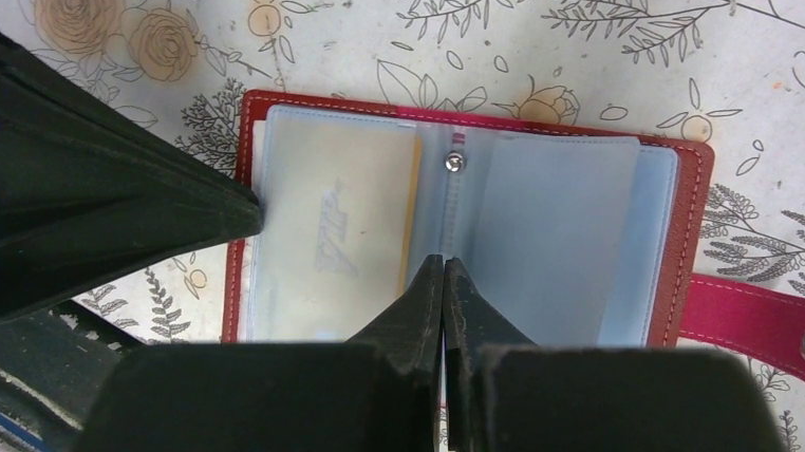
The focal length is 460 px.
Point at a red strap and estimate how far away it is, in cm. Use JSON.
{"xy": [746, 318], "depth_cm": 13.8}
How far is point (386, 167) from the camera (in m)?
0.154
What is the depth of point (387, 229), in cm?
15.7
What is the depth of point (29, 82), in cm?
11.0
